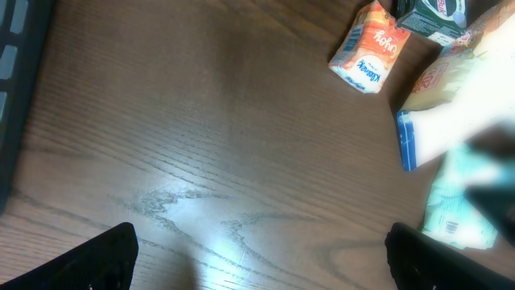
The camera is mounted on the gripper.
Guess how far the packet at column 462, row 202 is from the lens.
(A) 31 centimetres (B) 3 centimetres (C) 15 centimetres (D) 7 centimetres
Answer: A
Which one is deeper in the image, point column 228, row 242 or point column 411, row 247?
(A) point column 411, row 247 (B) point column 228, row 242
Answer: B
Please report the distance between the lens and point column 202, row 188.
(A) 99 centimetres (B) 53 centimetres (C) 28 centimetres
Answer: C
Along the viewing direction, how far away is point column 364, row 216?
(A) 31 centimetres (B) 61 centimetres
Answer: A
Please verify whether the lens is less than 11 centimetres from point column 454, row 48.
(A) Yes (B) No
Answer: B
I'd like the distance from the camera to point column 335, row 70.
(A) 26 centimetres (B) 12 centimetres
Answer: A
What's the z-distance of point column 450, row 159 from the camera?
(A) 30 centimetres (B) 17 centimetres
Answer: A
